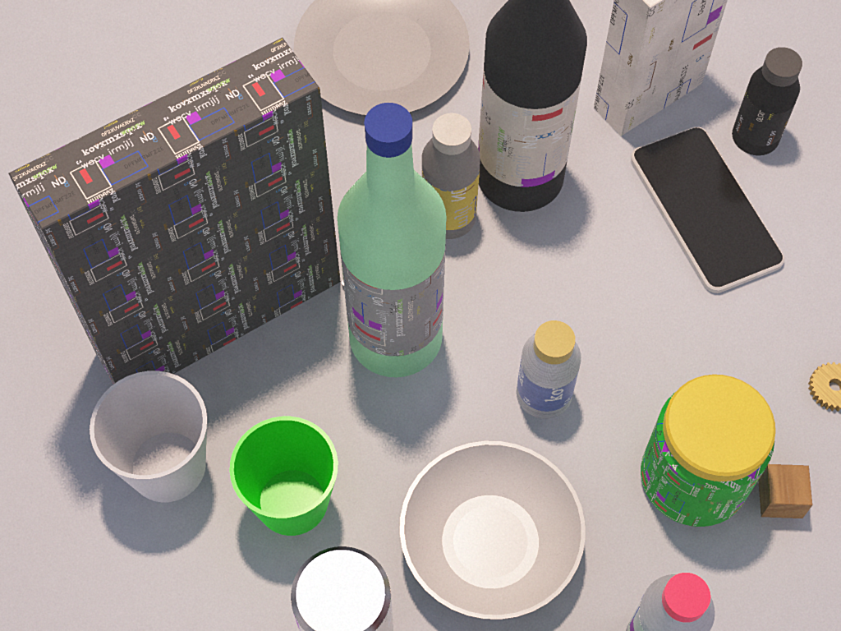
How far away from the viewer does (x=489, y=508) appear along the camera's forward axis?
1061mm

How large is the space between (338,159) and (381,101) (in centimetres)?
6.6

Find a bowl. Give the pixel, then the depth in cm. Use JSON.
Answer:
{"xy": [492, 530], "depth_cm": 105.4}

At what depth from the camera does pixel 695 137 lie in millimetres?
1210

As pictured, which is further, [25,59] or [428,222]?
[25,59]

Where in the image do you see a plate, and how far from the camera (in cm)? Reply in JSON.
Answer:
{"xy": [382, 51], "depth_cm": 125.7}

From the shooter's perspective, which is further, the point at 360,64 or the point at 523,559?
the point at 360,64

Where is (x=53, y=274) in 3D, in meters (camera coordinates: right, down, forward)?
(-0.306, -0.035, 1.158)

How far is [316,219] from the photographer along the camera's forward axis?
1.049 meters

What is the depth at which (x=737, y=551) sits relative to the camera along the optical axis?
41.36 inches

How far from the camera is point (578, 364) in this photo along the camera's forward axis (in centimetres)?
104.3

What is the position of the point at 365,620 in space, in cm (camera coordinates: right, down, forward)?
(-3.6, 19.8, 90.4)

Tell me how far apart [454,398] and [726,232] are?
10.79 inches

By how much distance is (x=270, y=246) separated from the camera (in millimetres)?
1042

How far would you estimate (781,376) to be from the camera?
1116mm

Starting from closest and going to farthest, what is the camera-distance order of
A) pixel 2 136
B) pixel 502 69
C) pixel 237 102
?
pixel 237 102, pixel 502 69, pixel 2 136

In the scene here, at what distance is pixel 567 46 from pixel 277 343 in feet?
1.098

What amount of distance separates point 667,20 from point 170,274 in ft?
1.443

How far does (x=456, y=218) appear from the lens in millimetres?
1144
